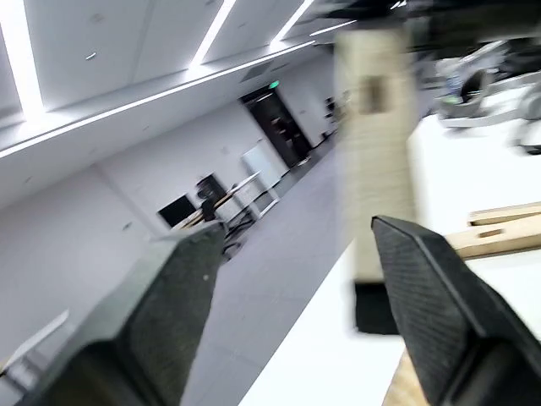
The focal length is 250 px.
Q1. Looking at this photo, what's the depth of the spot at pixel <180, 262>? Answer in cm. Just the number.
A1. 7.0

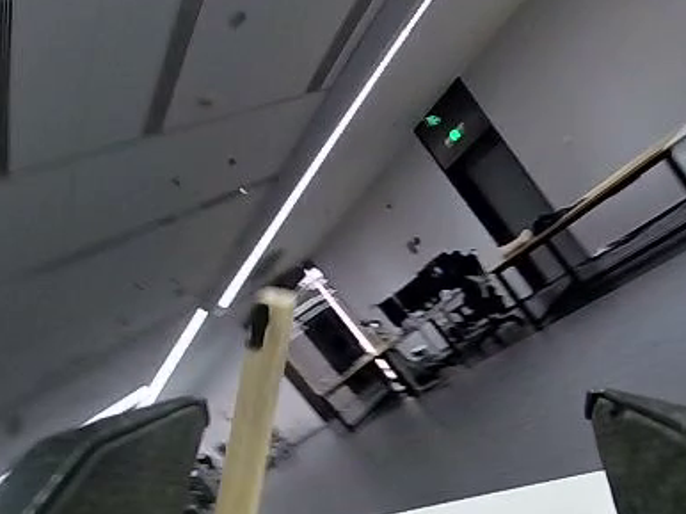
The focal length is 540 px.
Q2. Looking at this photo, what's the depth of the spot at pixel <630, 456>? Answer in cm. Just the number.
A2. 7.4

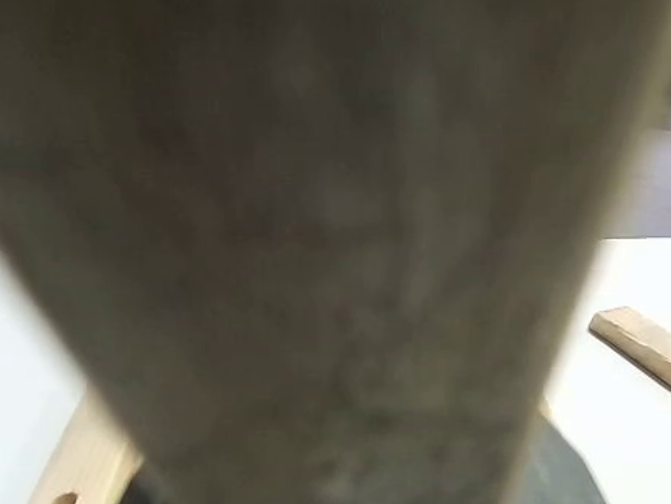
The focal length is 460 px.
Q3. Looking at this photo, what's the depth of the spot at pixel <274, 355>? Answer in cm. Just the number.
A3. 4.2

